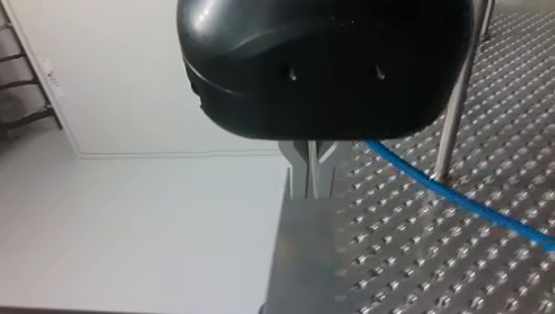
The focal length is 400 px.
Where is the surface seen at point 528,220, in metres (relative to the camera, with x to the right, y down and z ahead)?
(0.184, 0.038, 0.299)

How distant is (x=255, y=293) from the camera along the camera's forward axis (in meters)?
1.046

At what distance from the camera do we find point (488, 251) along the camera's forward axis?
0.282 metres

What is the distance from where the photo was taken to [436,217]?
30.9cm

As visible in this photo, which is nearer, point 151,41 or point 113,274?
point 113,274

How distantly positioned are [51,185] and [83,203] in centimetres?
20.2

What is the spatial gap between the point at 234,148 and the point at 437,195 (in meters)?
1.232

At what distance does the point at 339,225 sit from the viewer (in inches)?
12.23

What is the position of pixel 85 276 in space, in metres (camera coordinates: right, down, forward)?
(-0.560, 0.306, 1.140)

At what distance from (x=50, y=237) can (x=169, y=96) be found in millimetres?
601

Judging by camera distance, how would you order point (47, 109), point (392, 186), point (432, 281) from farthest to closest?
point (47, 109)
point (392, 186)
point (432, 281)

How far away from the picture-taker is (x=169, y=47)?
1.283 metres

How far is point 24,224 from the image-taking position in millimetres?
1339

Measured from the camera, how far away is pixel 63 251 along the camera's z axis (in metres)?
1.225

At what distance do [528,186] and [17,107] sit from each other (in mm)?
1938

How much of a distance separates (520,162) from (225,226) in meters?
0.995

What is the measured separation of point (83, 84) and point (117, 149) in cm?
28.4

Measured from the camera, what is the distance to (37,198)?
1442 mm

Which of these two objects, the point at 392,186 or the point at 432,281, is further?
the point at 392,186

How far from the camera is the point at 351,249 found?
29.1 cm

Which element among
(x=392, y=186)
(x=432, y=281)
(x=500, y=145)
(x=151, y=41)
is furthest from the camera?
(x=151, y=41)

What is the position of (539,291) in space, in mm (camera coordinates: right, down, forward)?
(163, 77, 252)

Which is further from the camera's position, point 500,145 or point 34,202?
point 34,202
